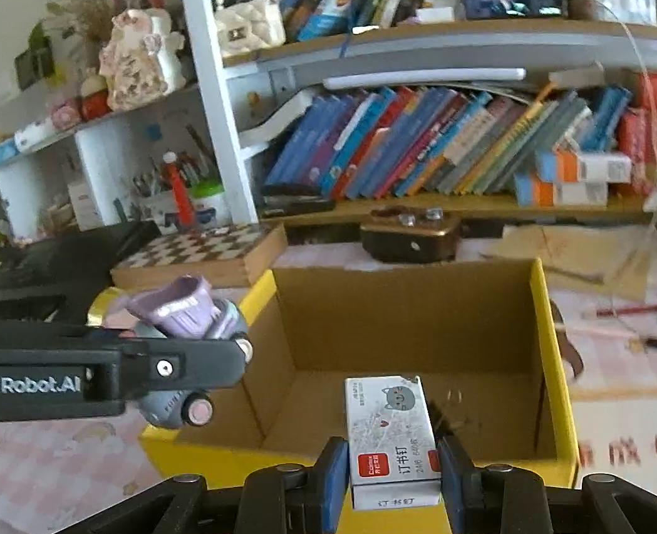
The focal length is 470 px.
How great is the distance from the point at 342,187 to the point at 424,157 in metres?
0.154

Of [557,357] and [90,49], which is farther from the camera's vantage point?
[90,49]

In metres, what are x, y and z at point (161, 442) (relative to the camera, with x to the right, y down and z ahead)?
(-0.098, 0.095, 0.242)

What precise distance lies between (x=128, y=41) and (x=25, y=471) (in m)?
0.681

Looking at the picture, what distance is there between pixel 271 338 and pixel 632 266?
1.514 ft

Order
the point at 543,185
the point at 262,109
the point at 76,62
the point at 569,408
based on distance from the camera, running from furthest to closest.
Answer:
the point at 76,62, the point at 262,109, the point at 543,185, the point at 569,408

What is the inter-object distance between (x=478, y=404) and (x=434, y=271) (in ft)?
0.398

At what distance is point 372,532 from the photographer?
8.95 inches

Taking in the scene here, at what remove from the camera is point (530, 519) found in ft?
0.210

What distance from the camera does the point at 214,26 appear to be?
0.679 metres

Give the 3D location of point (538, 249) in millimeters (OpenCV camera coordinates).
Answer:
(286, -30, 599)

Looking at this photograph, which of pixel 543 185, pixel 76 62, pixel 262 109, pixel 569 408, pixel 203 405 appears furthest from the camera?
pixel 76 62

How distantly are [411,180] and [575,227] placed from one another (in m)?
0.283

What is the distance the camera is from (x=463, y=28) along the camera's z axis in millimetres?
588

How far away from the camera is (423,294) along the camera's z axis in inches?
15.35

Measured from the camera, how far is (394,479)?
121 millimetres

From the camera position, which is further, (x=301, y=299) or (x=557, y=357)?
(x=301, y=299)

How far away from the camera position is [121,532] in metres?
0.067

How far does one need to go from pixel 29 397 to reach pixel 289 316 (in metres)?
0.345

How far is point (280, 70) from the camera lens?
3.100ft

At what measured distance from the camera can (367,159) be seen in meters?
0.784

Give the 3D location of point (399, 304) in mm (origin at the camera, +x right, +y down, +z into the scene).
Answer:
(62, 33, 401)

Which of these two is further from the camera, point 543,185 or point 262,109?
point 262,109
